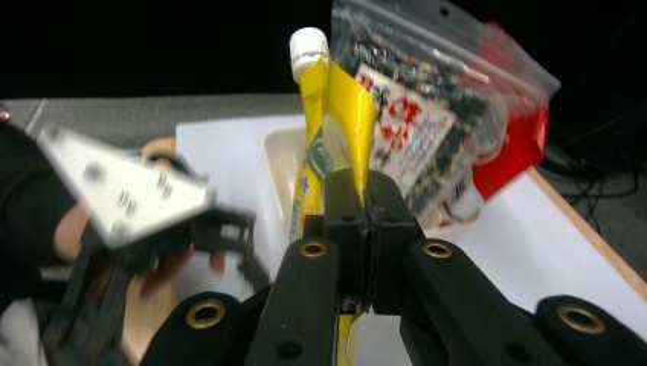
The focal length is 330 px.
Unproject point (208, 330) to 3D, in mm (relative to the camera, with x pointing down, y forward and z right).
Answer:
(24, 54, -19)

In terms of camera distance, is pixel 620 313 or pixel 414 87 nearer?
pixel 414 87

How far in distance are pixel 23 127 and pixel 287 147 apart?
1517mm

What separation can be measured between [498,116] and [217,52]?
1173 mm

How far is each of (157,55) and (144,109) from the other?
1.284 feet

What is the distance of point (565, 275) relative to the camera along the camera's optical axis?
15.23 inches

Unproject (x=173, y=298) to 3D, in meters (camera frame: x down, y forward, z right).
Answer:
(0.117, 0.333, -0.151)

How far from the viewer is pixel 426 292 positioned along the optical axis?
64 mm

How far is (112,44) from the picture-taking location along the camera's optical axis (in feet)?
3.674

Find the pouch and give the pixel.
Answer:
[336, 107]

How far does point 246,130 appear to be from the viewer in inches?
19.80

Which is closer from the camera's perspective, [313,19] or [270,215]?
[270,215]

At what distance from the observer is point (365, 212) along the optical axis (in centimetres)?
8.5

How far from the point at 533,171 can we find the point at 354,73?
0.383 metres

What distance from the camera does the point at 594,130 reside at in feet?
4.170

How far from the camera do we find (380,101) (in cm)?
30.5

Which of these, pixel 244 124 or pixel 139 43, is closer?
pixel 244 124

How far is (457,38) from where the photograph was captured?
0.265 metres
